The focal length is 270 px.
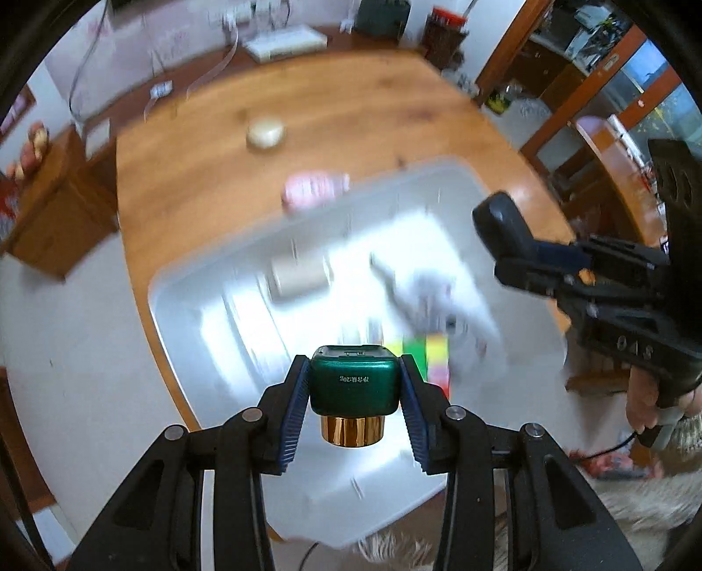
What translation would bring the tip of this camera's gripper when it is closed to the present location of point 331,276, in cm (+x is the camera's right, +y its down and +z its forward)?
(-1.8, -5.0, 11.3)

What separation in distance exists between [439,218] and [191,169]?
0.317m

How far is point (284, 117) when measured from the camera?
318 millimetres

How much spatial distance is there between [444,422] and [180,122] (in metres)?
0.473

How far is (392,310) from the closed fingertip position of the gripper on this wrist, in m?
0.154

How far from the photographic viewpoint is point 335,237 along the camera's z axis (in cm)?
25.2

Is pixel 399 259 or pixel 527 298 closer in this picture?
pixel 527 298

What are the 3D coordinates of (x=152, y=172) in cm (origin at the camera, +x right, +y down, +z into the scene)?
(-27.1, -16.5, 26.4)

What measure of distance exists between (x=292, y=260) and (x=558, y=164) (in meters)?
2.048

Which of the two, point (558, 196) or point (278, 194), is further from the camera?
point (558, 196)

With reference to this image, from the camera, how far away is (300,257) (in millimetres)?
246

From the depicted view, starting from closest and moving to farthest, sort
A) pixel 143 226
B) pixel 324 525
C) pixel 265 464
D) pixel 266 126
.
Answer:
1. pixel 265 464
2. pixel 324 525
3. pixel 143 226
4. pixel 266 126

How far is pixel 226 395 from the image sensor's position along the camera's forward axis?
20.8 cm

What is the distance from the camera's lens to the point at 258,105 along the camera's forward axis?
1.040ft

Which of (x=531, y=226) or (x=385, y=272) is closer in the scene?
(x=385, y=272)

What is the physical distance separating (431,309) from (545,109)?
303.2 cm

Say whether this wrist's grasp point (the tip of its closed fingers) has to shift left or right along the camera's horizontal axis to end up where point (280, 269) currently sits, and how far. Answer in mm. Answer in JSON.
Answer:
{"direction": "left", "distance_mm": 61}

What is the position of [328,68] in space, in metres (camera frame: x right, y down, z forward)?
(-0.044, -0.414, 0.366)

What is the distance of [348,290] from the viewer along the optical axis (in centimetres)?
27.5

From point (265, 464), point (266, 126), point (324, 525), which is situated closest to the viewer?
point (265, 464)

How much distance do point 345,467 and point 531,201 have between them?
480 mm

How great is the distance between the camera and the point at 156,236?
24.9 centimetres

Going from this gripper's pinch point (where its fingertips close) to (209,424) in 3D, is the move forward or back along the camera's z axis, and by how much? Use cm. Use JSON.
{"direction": "forward", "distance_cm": 1.9}

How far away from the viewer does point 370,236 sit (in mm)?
289

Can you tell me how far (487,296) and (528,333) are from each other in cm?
6.6

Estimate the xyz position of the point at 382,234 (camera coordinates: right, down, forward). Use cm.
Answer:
(3.4, -6.6, 29.5)

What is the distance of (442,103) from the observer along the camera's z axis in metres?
0.391
